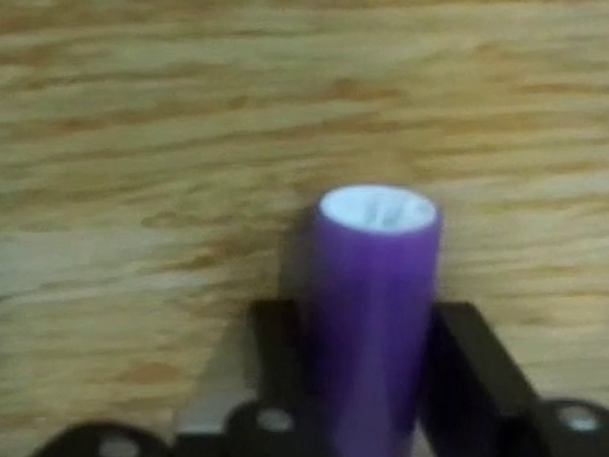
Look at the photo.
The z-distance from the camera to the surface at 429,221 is 15.6 cm.
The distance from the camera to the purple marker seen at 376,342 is 16.1 cm.
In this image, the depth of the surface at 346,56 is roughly 15.4 cm.
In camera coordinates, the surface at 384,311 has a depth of 15.8 cm.
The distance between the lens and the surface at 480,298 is 17.3 cm.
